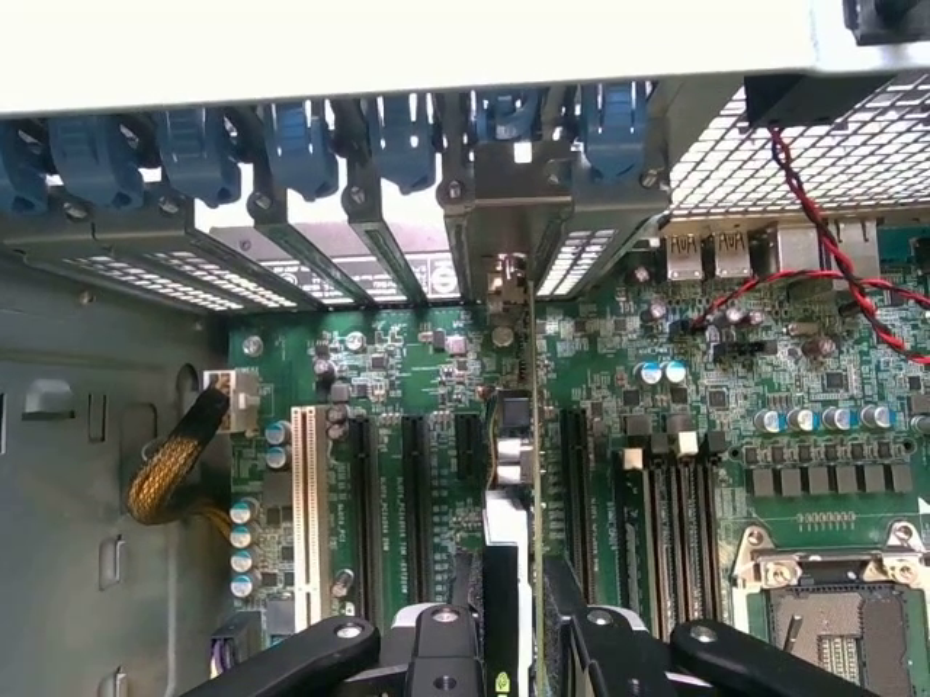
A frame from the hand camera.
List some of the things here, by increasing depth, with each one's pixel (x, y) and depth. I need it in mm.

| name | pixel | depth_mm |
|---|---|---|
| blue plastic clip | [613, 116] | 104 |
| blue plastic clip | [400, 135] | 107 |
| blue plastic clip | [195, 145] | 107 |
| blue plastic clip | [93, 159] | 108 |
| blue plastic clip | [301, 157] | 108 |
| blue plastic clip | [500, 115] | 113 |
| black yellow cable bundle | [156, 497] | 159 |
| black memory slot | [711, 585] | 216 |
| white PCI slot | [310, 461] | 216 |
| black memory slot | [657, 584] | 217 |
| green motherboard | [762, 471] | 217 |
| black memory slot | [677, 475] | 217 |
| black memory slot | [573, 423] | 220 |
| silver blue capacitor | [276, 458] | 220 |
| black memory slot | [619, 477] | 221 |
| black memory slot | [471, 449] | 221 |
| silver blue capacitor | [278, 433] | 221 |
| black memory slot | [364, 474] | 222 |
| black memory slot | [416, 461] | 222 |

